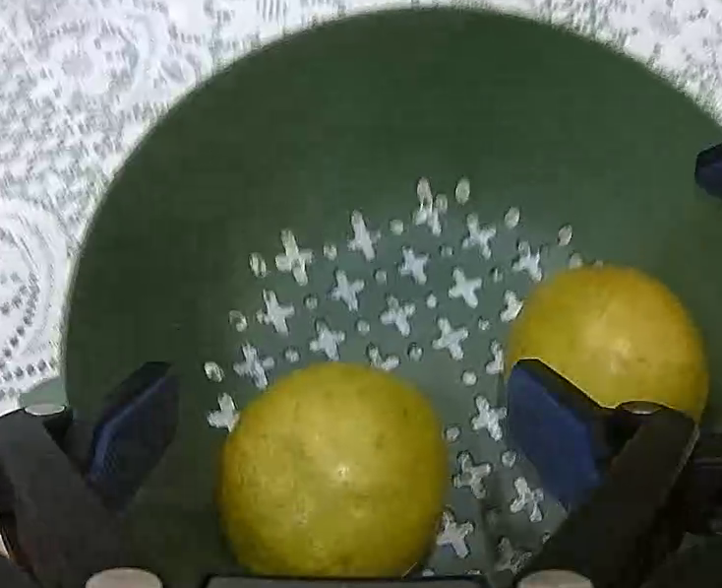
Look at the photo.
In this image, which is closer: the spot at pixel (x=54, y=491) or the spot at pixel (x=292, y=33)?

spot at pixel (x=54, y=491)

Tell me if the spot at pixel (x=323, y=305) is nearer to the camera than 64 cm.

yes

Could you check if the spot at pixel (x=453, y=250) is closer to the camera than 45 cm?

yes

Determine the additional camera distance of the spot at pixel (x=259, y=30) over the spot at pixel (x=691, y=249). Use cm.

10.6

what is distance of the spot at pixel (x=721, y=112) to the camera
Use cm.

29.8

